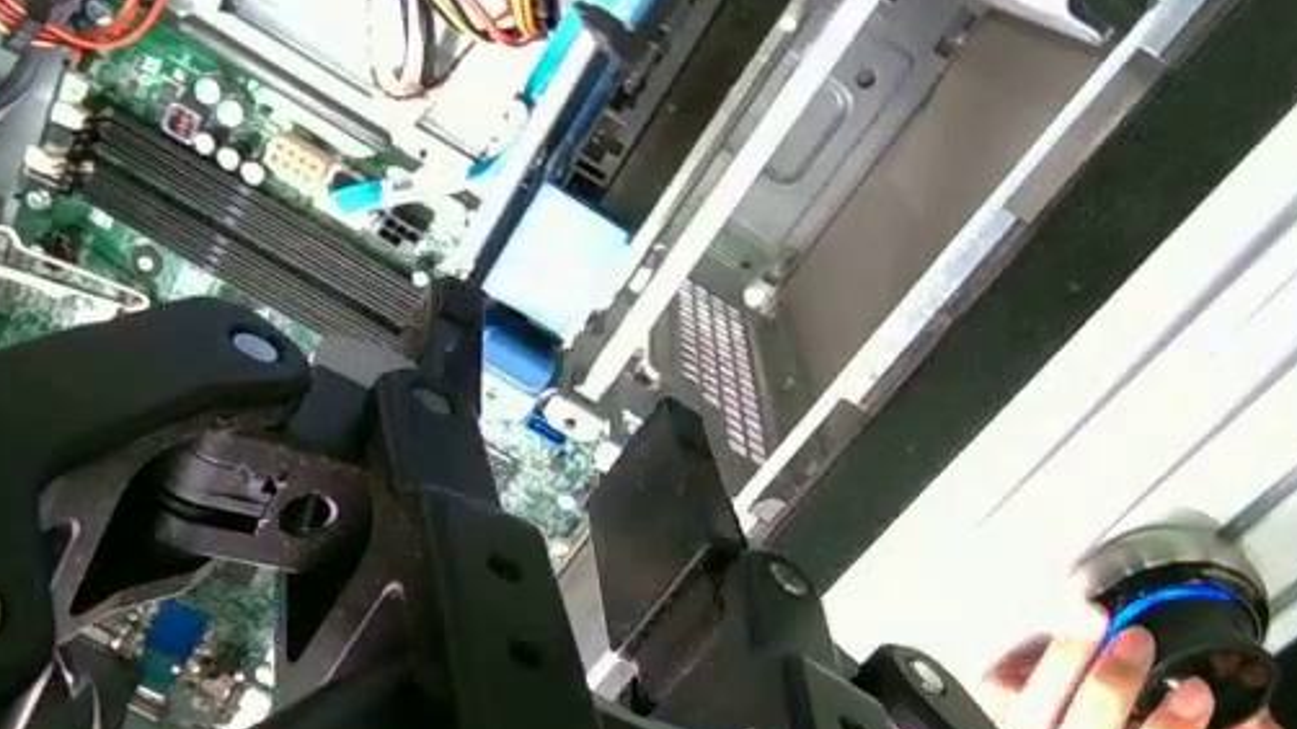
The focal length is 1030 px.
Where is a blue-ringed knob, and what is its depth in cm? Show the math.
Pixel: (1184, 613)
Edges: (1149, 522), (1226, 728)
Size in pixels = √((1226 - 1149)² + (728 - 522)²) = 220 px
True size ≈ 7.9 cm
Depth = focal length × true size / size in pixels = 1030 × 7.9 / 220 = 37.0 cm
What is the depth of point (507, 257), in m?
0.21
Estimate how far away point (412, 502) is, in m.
0.10
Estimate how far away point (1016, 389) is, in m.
0.19
